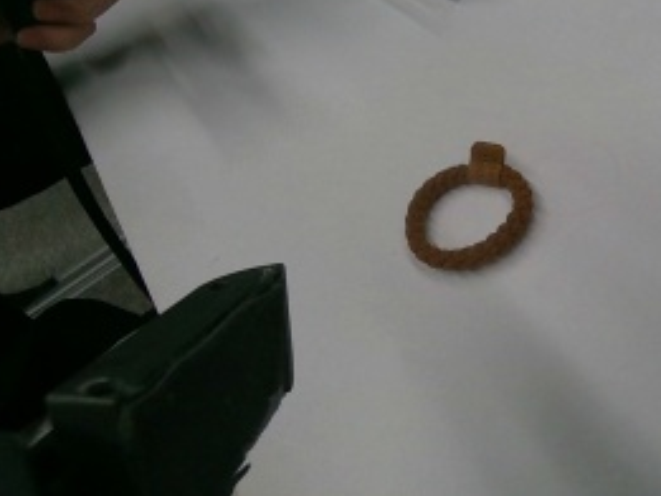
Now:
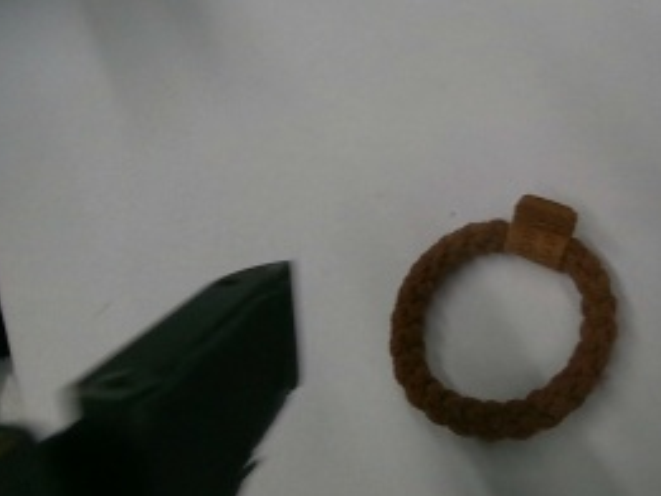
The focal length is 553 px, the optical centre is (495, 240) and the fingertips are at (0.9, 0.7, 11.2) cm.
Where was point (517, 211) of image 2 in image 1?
[472, 153]
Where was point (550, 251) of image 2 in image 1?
[492, 173]
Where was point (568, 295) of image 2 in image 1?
[507, 199]
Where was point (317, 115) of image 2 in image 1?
[349, 133]
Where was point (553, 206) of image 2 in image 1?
[490, 145]
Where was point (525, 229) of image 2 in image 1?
[477, 162]
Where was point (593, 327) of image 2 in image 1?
[519, 209]
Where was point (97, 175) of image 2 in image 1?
[203, 190]
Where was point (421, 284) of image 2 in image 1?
[421, 201]
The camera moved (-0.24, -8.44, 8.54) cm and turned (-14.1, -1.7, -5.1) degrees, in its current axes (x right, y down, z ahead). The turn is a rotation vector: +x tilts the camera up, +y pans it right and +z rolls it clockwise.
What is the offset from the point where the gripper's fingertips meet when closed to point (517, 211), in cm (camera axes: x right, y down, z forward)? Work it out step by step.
Match in image 1: (472, 153)
Lens distortion: small
Corrected for the turn = (472, 153) rotated by (14.1, 1.7, 5.1) degrees = (502, 4)
Parallax in y = 4 - 211 = -207 px
Pixels from centre = 4 - 240 = -236 px
Depth = (focal length · move down - pixels from centre · move ahead) / parallax = (553 · (-8.44) - (-236) · 8.54) / (-207) = (-4667.32 - (-2015.44)) / (-207) = -2651.88 / (-207) = 12.8 cm
Right of the camera = (x - centre x) · depth / focal length = (517 - 495) · 12.8 / 553 = 0.5 cm
Down from the camera = (y - centre y) · depth / focal length = (211 - 240) · 12.8 / 553 = -0.7 cm
From the fingertips = (right, down, depth) - fingertips = (0.5, -0.7, 12.8) - (0.9, 0.7, 11.2) = (-0.4, -1.4, 1.6) cm
If I closed now, would that point be between the fingertips? no
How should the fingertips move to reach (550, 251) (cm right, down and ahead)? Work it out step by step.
Match in image 1: (492, 173)
Lens distortion: small
Corrected for the turn = (492, 173) rotated by (14.1, 1.7, 5.1) degrees = (521, 29)
Parallax in y = 29 - 251 = -222 px
Pixels from centre = 29 - 240 = -211 px
Depth = (focal length · move down - pixels from centre · move ahead) / parallax = (553 · (-8.44) - (-211) · 8.54) / (-222) = (-4667.32 - (-1801.94)) / (-222) = -2865.38 / (-222) = 12.9 cm
Right of the camera = (x - centre x) · depth / focal length = (550 - 495) · 12.9 / 553 = 1.3 cm
Down from the camera = (y - centre y) · depth / focal length = (251 - 240) · 12.9 / 553 = 0.3 cm
From the fingertips = (right, down, depth) - fingertips = (1.3, 0.3, 12.9) - (0.9, 0.7, 11.2) = (0.4, -0.4, 1.7) cm
If I closed now, would that point be between the fingertips? no
